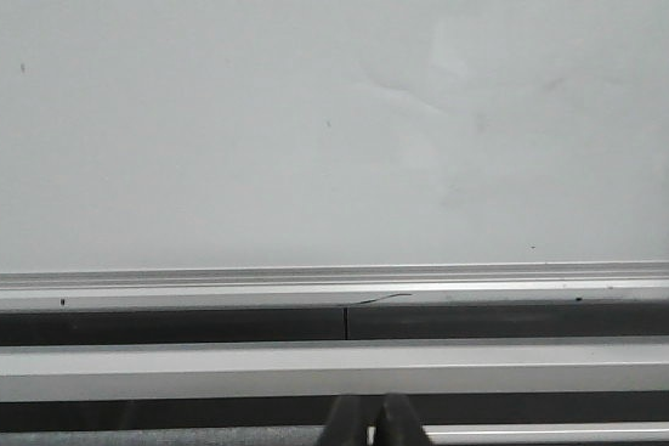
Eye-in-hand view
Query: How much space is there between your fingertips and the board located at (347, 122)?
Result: 13.1 centimetres
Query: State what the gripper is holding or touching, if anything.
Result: The gripper doesn't appear to be holding anything.
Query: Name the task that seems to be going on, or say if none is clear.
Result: No clear task is visible.
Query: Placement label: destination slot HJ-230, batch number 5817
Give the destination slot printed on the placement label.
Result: The destination slot is HJ-230.
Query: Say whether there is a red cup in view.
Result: No, there isn't.
